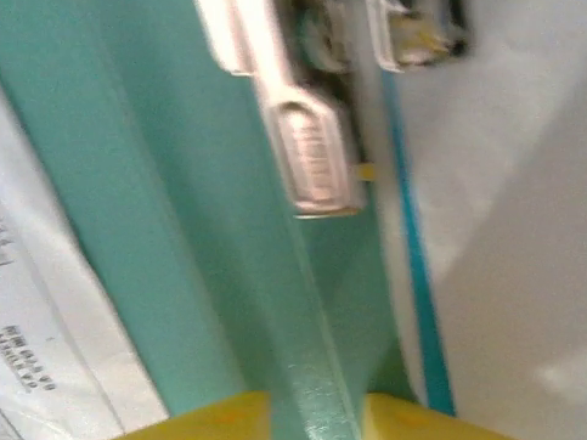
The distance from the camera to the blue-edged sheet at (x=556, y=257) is 6.6 cm.
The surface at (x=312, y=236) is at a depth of 7.5 cm.
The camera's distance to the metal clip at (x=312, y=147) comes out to 6.5 cm.
